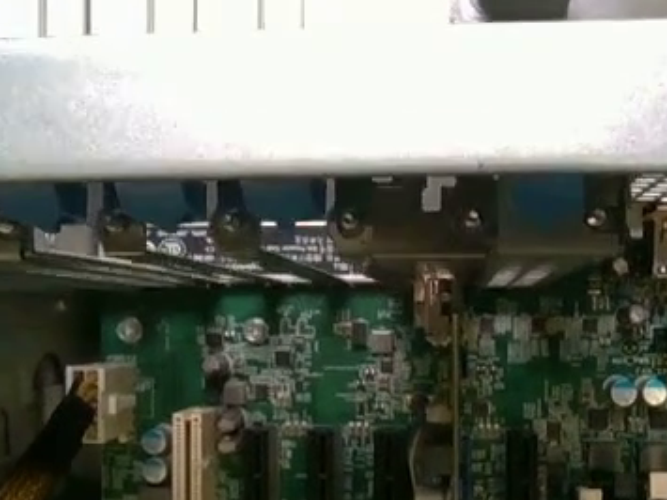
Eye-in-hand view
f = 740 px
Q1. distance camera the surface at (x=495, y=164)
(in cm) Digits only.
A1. 8.3

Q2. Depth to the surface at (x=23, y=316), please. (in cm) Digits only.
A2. 22.1

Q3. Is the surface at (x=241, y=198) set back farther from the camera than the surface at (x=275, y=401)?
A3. No.

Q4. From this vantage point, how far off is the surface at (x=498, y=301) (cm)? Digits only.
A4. 22.8

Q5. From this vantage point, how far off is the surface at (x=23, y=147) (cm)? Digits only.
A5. 9.1

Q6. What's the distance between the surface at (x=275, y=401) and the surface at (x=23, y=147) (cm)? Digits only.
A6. 15.9

